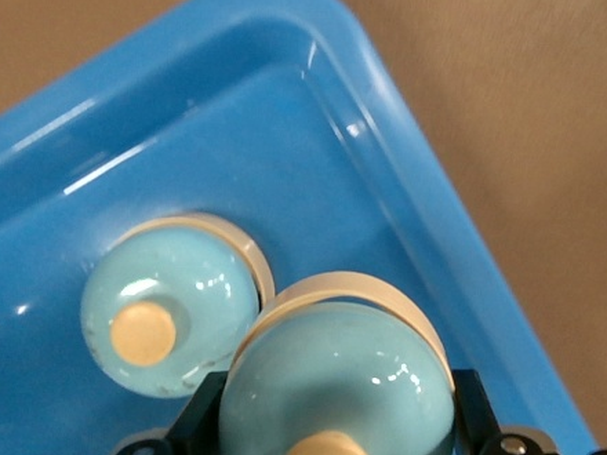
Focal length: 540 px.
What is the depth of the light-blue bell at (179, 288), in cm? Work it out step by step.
Real size ≈ 6.3 cm
Opposite edges: (120, 384), (222, 220)
Apparent size = √((222 - 120)² + (384 - 220)²) = 193 px
Distance from the camera = focal length · real size / apparent size = 540 · 6.3 / 193 = 17.6 cm
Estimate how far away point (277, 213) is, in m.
0.20
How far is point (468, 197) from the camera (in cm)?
20.3
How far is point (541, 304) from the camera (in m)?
0.21
